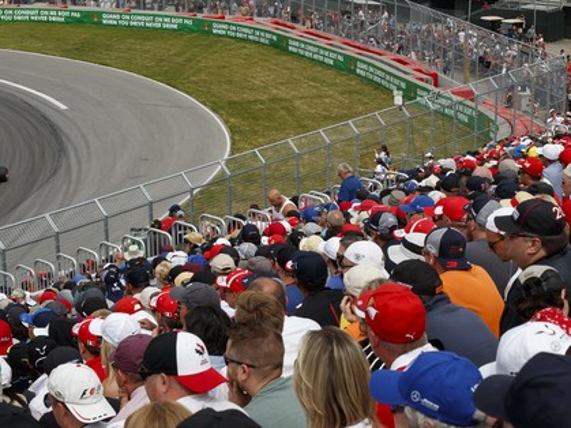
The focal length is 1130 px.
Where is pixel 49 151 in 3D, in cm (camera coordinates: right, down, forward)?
(-694, -183, 3394)

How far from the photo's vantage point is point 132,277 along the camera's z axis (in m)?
13.8

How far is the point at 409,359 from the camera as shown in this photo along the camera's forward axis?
5.23m

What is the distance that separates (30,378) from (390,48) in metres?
31.4

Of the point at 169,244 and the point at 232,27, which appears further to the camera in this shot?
the point at 232,27

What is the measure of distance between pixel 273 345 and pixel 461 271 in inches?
92.0

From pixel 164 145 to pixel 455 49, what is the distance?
381 inches

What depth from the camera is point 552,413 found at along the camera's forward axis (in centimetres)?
348

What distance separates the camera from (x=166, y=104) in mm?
38935

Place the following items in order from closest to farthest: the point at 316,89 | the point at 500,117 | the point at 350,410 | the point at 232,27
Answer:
the point at 350,410, the point at 500,117, the point at 316,89, the point at 232,27

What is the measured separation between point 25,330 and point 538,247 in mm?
7142

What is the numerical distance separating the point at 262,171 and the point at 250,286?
46.2 feet

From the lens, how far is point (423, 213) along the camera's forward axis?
12340 mm

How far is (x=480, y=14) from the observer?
45405 millimetres

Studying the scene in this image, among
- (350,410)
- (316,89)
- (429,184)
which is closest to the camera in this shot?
(350,410)

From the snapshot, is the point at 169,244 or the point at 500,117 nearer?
the point at 169,244

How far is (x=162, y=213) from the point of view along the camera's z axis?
2244 cm

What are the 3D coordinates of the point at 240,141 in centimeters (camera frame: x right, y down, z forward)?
(-136, -222, 3455)

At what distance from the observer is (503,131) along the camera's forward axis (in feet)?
88.9

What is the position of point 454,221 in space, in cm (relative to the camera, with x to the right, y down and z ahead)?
(157, 7, 1041)

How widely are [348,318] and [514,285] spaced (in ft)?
3.69

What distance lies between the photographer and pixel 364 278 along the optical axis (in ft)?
24.1
